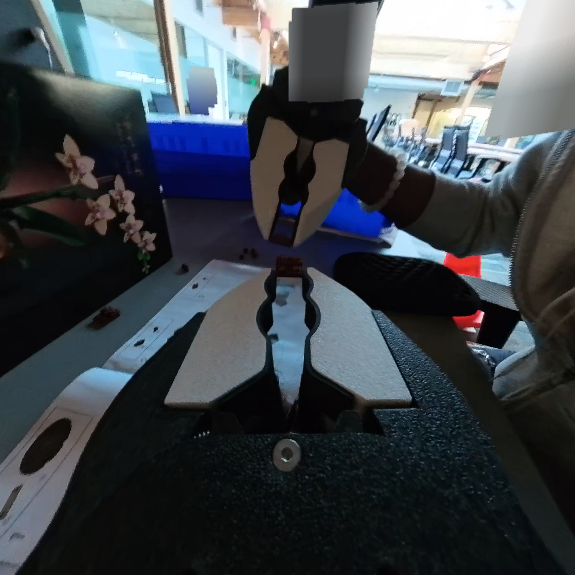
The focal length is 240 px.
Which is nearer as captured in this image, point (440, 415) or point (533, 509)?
point (440, 415)

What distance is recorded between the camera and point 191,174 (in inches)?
22.34

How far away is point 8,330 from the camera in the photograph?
0.18 metres

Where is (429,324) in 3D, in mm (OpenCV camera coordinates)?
(161, 42, 275)

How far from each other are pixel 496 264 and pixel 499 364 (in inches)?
92.39

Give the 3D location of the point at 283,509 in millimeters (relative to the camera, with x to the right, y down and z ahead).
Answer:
(-1, 39, 43)

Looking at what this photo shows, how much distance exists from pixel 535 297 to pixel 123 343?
0.39m

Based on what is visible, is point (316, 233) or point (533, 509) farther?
point (316, 233)

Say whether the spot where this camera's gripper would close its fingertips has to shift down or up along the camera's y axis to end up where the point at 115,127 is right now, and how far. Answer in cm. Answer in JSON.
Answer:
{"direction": "up", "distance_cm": 13.9}

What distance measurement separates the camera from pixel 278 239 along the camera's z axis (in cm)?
16.3

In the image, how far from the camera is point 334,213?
470 mm

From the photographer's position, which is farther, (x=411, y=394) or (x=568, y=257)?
(x=568, y=257)

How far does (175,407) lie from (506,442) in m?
0.23

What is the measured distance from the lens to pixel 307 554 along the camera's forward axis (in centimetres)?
3.8

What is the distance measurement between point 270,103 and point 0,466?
0.939 feet

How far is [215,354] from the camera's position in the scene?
77 mm

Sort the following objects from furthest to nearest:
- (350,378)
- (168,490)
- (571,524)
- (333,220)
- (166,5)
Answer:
(166,5)
(333,220)
(571,524)
(350,378)
(168,490)

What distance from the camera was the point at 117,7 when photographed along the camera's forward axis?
3591mm

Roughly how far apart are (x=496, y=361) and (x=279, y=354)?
305 millimetres

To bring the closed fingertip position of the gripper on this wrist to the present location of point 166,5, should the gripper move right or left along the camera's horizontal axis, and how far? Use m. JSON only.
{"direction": "left", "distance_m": 1.632}

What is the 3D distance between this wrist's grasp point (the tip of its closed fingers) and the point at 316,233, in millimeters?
356

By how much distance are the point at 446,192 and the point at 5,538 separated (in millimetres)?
472

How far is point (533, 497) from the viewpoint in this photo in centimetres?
14.6

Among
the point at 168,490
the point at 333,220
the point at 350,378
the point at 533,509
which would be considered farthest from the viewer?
the point at 333,220

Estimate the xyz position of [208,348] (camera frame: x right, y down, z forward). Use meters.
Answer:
(-0.026, 0.020, 0.079)

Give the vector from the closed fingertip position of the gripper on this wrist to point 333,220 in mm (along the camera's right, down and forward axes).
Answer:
(91, -125, 335)

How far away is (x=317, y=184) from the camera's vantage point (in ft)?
0.56
